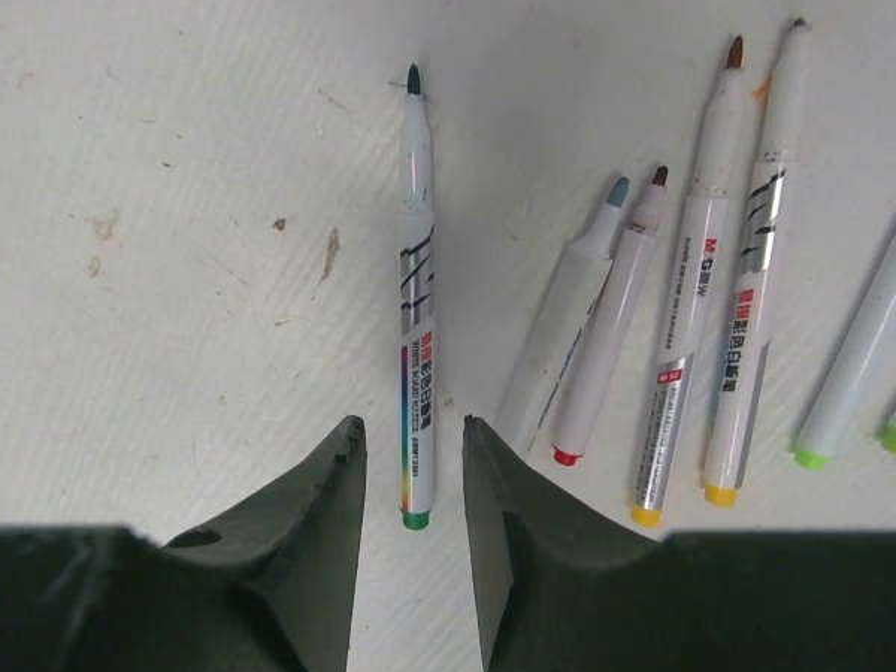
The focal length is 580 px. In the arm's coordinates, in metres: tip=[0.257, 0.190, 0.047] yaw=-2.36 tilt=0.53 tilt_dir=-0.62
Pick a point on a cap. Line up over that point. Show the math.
Cap: at (719, 496)
Where the gripper would land: (423, 392)
Error right in the image ≈ 0.090 m
Error up in the image ≈ -0.030 m
Image right, in the arm's axes = (cos(yaw), sin(yaw)) = (cos(-2.36), sin(-2.36)) = (-0.710, -0.704)
Image up, in the arm's axes = (-sin(yaw), cos(yaw)) = (0.704, -0.710)
Move = error right · image right + error up · image up = 0.090 · (-0.710, -0.704) + (-0.030) · (0.704, -0.710) = (-0.085, -0.042) m
Target = tip + move = (0.257, 0.190) + (-0.085, -0.042) = (0.172, 0.148) m
Length of the move = √((-0.085)² + (-0.042)²) = 0.095 m
Already lined up (within 0.02 m)? 0.095 ≥ 0.02, so no
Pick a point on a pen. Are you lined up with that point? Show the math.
Pen: at (774, 169)
Where the gripper would land: (423, 392)
Error right in the image ≈ 0.086 m
Error up in the image ≈ 0.064 m
Image right, in the arm's axes = (cos(yaw), sin(yaw)) = (cos(-2.36), sin(-2.36)) = (-0.710, -0.704)
Image up, in the arm's axes = (-sin(yaw), cos(yaw)) = (0.704, -0.710)
Move = error right · image right + error up · image up = 0.086 · (-0.710, -0.704) + 0.064 · (0.704, -0.710) = (-0.016, -0.106) m
Target = tip + move = (0.257, 0.190) + (-0.016, -0.106) = (0.241, 0.084) m
Length of the move = √((-0.016)² + (-0.106)²) = 0.107 m
Lined up (within 0.02 m)? 0.107 ≥ 0.02, so no
